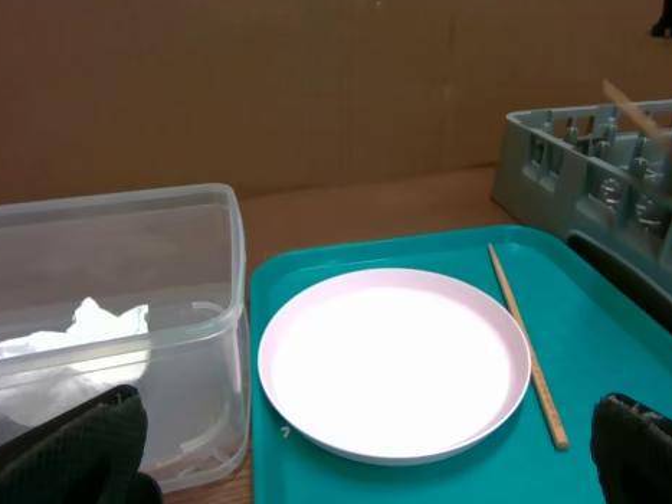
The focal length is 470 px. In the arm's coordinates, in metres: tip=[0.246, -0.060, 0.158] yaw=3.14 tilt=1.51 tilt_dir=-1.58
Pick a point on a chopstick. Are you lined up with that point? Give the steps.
Chopstick: pixel (538, 378)
Going straight down, the gripper lands: below the image
Error right in the image ~ 0.118 m
Error up in the image ~ 0.171 m
Image right, in the arm's axes = (cos(yaw), sin(yaw)) = (cos(3.14), sin(3.14)) = (-1.000, 0.002)
Image up, in the arm's axes = (-sin(yaw), cos(yaw)) = (-0.002, -1.000)
Move = error right * image right + error up * image up = 0.118 * (-1.000, 0.002) + 0.171 * (-0.002, -1.000) = (-0.118, -0.171) m
New position = tip + move = (0.246, -0.060) + (-0.118, -0.171) = (0.128, -0.231) m
Length of the move = sqrt((-0.118)**2 + (-0.171)**2) = 0.208 m
Lined up (within 0.02 m)? 0.208 >= 0.02, so no
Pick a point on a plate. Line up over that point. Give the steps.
Plate: pixel (392, 363)
Going straight down, the gripper lands: below the image
Error right in the image ~ 0.017 m
Error up in the image ~ 0.184 m
Image right, in the arm's axes = (cos(yaw), sin(yaw)) = (cos(3.14), sin(3.14)) = (-1.000, 0.002)
Image up, in the arm's axes = (-sin(yaw), cos(yaw)) = (-0.002, -1.000)
Move = error right * image right + error up * image up = 0.017 * (-1.000, 0.002) + 0.184 * (-0.002, -1.000) = (-0.017, -0.184) m
New position = tip + move = (0.246, -0.060) + (-0.017, -0.184) = (0.229, -0.244) m
Length of the move = sqrt((-0.017)**2 + (-0.184)**2) = 0.185 m
Lined up before the move (within 0.02 m)? 0.185 >= 0.02, so no
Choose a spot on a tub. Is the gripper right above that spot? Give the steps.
Tub: pixel (82, 274)
Going straight down, the gripper lands: below the image
Error right in the image ~ -0.226 m
Error up in the image ~ 0.243 m
Image right, in the arm's axes = (cos(yaw), sin(yaw)) = (cos(3.14), sin(3.14)) = (-1.000, 0.002)
Image up, in the arm's axes = (-sin(yaw), cos(yaw)) = (-0.002, -1.000)
Move = error right * image right + error up * image up = -0.226 * (-1.000, 0.002) + 0.243 * (-0.002, -1.000) = (0.226, -0.243) m
New position = tip + move = (0.246, -0.060) + (0.226, -0.243) = (0.472, -0.303) m
Length of the move = sqrt(0.226**2 + (-0.243)**2) = 0.332 m
Lined up (within 0.02 m)? 0.332 >= 0.02, so no
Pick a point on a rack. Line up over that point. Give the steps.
Rack: pixel (600, 173)
Going straight down, the gripper lands: below the image
Error right in the image ~ 0.207 m
Error up in the image ~ 0.331 m
Image right, in the arm's axes = (cos(yaw), sin(yaw)) = (cos(3.14), sin(3.14)) = (-1.000, 0.002)
Image up, in the arm's axes = (-sin(yaw), cos(yaw)) = (-0.002, -1.000)
Move = error right * image right + error up * image up = 0.207 * (-1.000, 0.002) + 0.331 * (-0.002, -1.000) = (-0.208, -0.331) m
New position = tip + move = (0.246, -0.060) + (-0.208, -0.331) = (0.038, -0.391) m
Length of the move = sqrt((-0.208)**2 + (-0.331)**2) = 0.391 m
Lined up before the move (within 0.02 m)? 0.391 >= 0.02, so no
